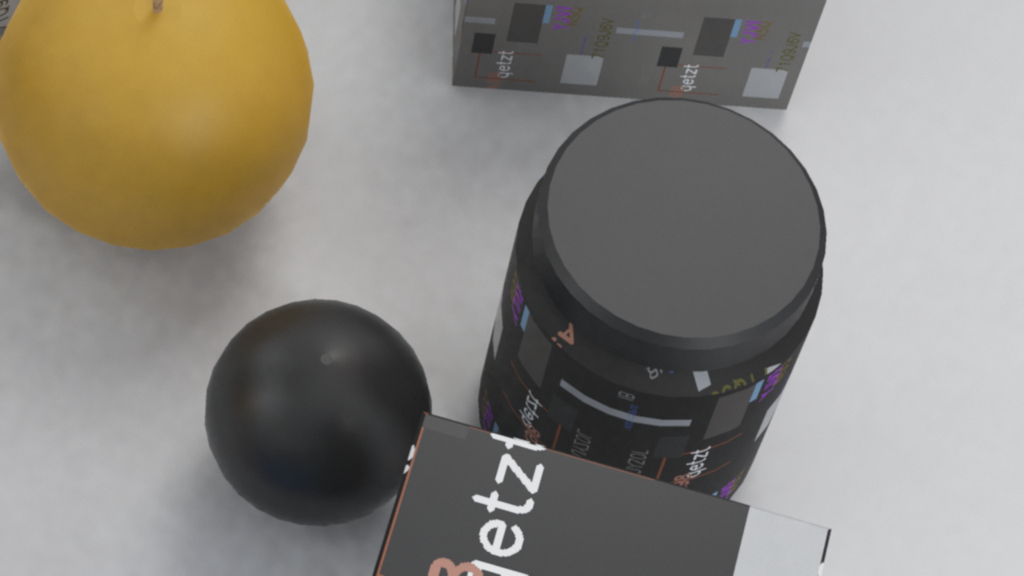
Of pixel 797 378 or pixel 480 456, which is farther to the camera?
pixel 797 378

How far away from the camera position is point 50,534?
78.8cm

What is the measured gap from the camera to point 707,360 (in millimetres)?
722

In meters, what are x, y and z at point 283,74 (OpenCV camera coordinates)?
(-0.058, -0.054, 0.790)

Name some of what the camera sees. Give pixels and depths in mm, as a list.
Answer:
- jar (658,294): 721 mm

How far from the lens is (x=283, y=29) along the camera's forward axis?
0.795 metres

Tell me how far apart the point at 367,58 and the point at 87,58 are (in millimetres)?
116

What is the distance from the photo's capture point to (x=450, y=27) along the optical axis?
2.880 ft

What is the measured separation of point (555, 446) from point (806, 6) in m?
0.147

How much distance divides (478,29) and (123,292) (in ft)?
0.389

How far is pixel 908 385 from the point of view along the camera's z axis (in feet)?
2.754

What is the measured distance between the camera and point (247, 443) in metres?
0.759

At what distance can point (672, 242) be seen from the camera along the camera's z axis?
28.66 inches

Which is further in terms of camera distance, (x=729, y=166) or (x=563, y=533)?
(x=729, y=166)

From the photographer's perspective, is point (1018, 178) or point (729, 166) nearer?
point (729, 166)

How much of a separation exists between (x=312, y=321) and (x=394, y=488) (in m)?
0.046

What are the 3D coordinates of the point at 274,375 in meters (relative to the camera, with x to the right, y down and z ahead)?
(-0.058, 0.021, 0.757)

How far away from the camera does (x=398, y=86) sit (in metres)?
0.866
